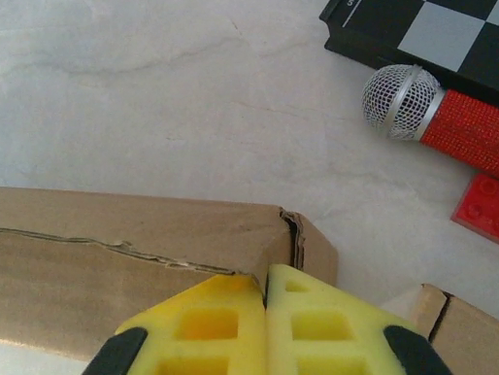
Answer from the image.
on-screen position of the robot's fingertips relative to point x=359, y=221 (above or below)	below
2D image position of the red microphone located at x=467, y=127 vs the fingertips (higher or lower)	higher
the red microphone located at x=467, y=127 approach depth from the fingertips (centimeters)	13.9
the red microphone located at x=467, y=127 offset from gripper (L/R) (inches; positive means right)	4.8
